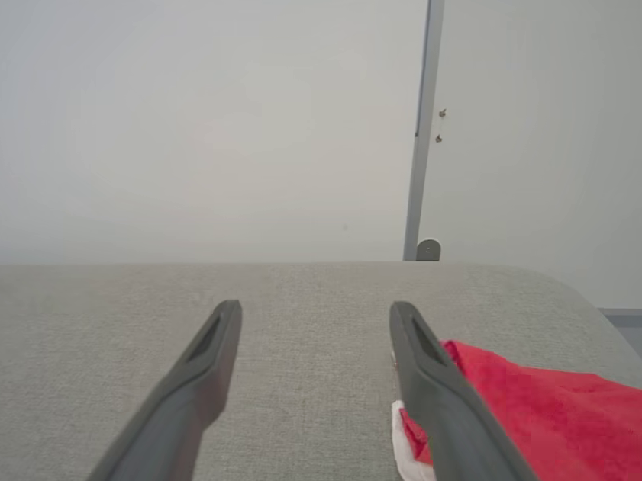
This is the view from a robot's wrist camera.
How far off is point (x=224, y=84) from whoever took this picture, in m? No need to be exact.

It's 0.52 metres away.

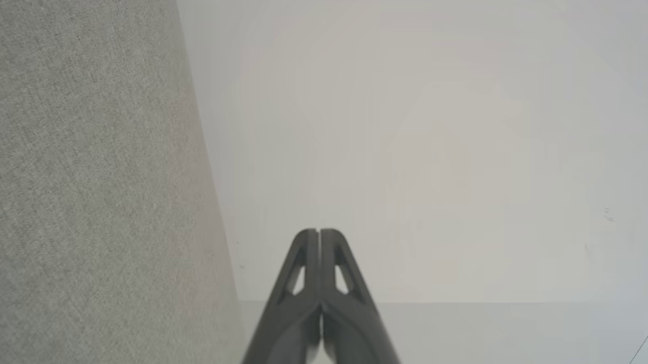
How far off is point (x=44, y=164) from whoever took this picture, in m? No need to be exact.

It's 0.18 metres away.

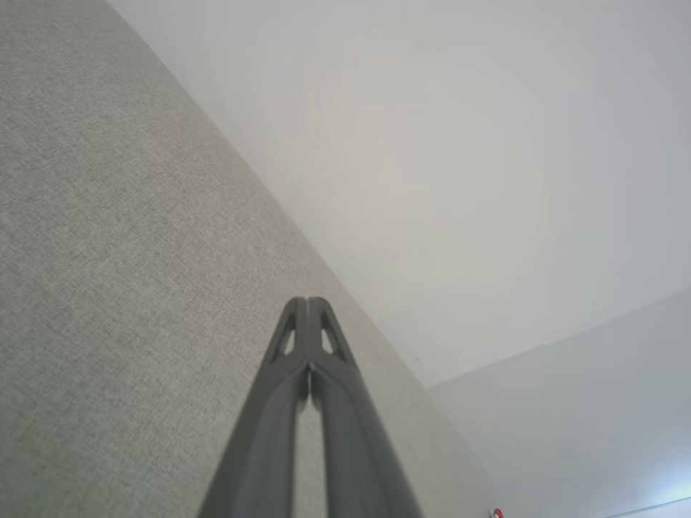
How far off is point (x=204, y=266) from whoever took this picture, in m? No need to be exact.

It's 0.25 metres away.

